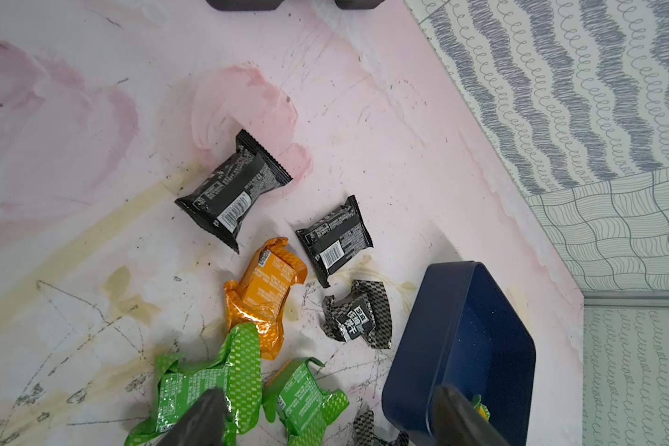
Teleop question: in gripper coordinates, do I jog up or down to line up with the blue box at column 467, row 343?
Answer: down
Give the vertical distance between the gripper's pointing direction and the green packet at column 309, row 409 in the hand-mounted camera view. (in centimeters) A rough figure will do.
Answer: 14 cm down
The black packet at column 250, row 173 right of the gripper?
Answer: no
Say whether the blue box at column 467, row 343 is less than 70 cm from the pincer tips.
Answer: yes
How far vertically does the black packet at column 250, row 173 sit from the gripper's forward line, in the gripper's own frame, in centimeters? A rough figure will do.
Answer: 2 cm up
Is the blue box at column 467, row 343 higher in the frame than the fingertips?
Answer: yes
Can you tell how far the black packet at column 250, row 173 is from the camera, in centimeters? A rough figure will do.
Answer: approx. 23 cm
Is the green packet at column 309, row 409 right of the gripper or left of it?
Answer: left
